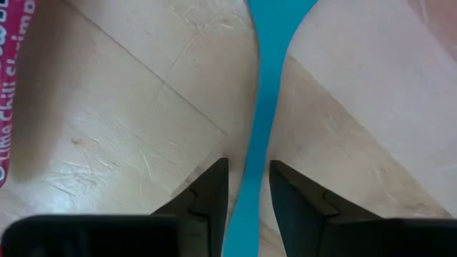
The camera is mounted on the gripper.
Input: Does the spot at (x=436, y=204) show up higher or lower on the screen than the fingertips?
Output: The spot at (x=436, y=204) is lower in the photo.
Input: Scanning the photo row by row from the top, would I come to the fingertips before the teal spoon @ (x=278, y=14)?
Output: No.
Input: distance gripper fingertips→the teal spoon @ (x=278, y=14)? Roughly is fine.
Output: Something like 3 in.
